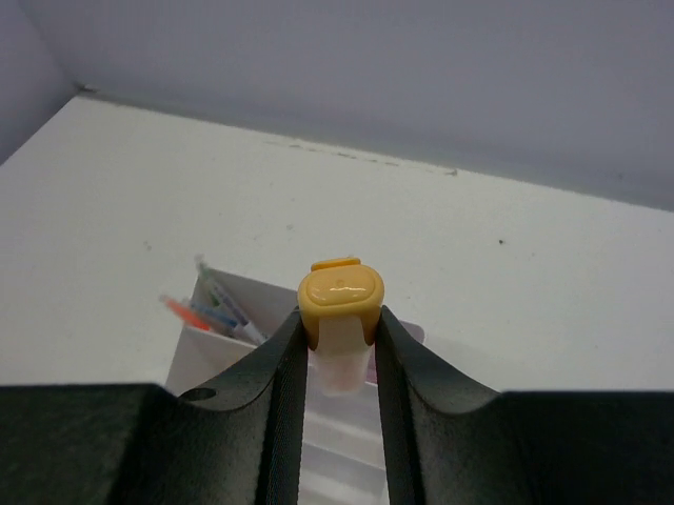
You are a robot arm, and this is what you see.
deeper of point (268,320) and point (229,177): point (229,177)
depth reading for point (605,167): 55 cm
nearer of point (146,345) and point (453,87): point (146,345)
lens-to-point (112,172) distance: 60 cm
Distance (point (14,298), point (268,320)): 34 cm
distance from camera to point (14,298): 49 cm
